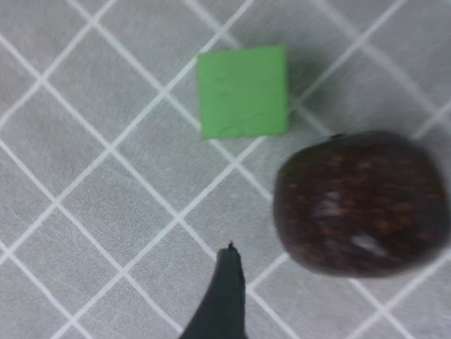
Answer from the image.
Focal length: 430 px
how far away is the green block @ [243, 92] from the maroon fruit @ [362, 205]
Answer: 6.2cm
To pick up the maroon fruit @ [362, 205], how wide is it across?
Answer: 6.2cm
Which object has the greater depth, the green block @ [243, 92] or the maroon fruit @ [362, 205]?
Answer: the green block
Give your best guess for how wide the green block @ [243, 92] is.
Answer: 3.5cm
